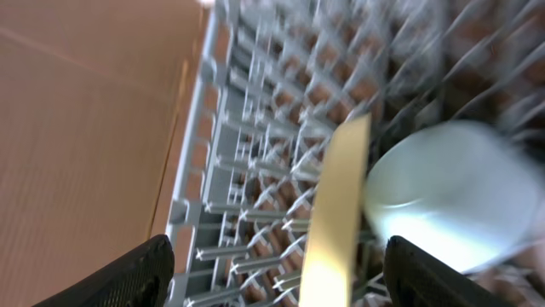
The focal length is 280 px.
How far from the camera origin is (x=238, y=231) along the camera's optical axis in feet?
1.225

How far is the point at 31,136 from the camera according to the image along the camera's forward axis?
37.5cm

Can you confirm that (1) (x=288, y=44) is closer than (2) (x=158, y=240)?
No

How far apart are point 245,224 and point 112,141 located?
27.4cm

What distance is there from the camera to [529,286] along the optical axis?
8.44 inches

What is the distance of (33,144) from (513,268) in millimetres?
558

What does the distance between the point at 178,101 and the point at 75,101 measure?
0.591ft

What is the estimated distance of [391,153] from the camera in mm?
205

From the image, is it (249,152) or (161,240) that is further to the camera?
(249,152)

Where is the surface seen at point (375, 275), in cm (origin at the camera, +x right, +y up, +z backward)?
(10.0, -12.1, -27.5)

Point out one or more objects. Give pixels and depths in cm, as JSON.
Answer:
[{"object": "light blue bowl", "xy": [450, 196], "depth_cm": 16.7}, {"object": "yellow plate", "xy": [335, 212], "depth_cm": 14.9}]

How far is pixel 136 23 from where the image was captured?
1.580 ft

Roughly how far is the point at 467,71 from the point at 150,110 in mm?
484

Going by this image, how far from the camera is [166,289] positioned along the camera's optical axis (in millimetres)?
96

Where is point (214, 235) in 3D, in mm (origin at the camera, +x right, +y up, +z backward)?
(-83, -112, -381)

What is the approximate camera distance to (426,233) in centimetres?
17.5

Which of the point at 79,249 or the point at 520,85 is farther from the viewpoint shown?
the point at 79,249

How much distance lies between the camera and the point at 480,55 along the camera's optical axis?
26.3cm
